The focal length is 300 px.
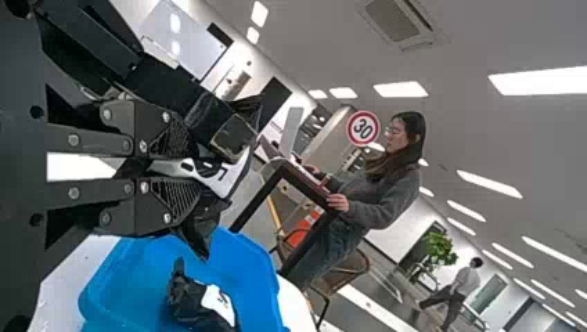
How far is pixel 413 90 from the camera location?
3.894 m

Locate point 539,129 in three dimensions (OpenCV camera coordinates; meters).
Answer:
(2.388, -0.352, 2.943)

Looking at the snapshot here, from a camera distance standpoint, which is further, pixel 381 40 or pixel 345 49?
pixel 345 49

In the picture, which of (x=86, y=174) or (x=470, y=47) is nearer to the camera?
(x=86, y=174)

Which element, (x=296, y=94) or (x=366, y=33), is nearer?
(x=366, y=33)

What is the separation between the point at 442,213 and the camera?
6.719m

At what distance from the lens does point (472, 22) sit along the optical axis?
2411mm

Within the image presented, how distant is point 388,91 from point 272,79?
9.521ft

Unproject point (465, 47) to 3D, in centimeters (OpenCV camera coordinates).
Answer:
(151.3, -105.5, 268.1)

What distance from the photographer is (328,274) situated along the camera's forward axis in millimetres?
1959

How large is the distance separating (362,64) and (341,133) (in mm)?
1629

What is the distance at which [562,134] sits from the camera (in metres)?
2.795

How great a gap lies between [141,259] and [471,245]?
7874 millimetres

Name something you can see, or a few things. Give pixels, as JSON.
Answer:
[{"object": "black packet", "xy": [226, 176]}]

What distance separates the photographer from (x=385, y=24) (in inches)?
124.50

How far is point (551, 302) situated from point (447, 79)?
5645 millimetres

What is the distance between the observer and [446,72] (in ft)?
10.322

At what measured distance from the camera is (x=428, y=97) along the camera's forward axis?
3.786m
